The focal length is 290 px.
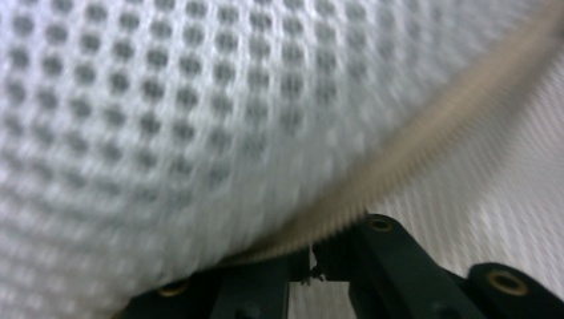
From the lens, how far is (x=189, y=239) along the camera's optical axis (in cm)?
6.8

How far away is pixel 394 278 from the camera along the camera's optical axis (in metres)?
0.054

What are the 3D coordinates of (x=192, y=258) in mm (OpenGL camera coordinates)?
(-21, -23, -68)

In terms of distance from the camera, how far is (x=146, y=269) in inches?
2.63

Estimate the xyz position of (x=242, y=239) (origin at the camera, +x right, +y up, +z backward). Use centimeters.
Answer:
(-0.9, -1.9, -6.9)

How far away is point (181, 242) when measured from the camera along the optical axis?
2.66 inches

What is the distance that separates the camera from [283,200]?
68mm

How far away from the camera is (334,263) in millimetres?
80

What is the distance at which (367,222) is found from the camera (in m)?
0.073

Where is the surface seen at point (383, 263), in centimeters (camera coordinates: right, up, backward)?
(2.0, -2.1, -5.8)

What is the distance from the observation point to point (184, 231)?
68 millimetres

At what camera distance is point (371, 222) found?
2.87 inches
